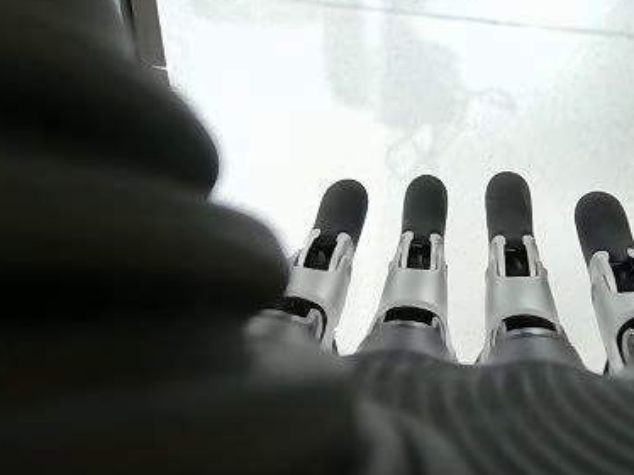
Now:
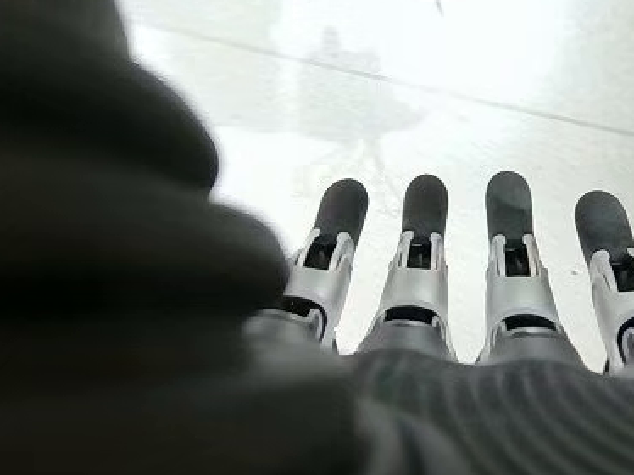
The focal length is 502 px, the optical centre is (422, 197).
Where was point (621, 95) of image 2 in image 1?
out of view
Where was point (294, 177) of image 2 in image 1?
[385, 130]
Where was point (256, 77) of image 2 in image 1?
[343, 32]
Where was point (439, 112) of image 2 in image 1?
[526, 47]
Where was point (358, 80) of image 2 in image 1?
[442, 23]
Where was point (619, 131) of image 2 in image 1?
out of view
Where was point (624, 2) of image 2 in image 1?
out of view
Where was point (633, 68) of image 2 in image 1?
out of view
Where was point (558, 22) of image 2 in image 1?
out of view
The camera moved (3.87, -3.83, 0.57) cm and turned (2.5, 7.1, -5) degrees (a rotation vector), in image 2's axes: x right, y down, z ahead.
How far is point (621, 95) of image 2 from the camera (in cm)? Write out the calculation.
Match in image 1: out of view, so can't triangulate
Depth by eye: about 55.6 cm
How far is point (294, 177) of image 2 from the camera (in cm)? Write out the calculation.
Match in image 1: (385, 130)
Lens distortion: small
Corrected for the turn = (385, 130) rotated by (-2.5, -7.1, 5) degrees = (327, 146)
Shift in x = 327 - 294 = 33 px
Pixels from centre = 327 - 422 = -95 px
Depth = (focal length * move right - pixels from centre * move ahead) / shift = (502 * 3.87 - (-95) * 0.57) / 33 = (1942.74 - (-54.15)) / 33 = 1996.89 / 33 = 60.5 cm
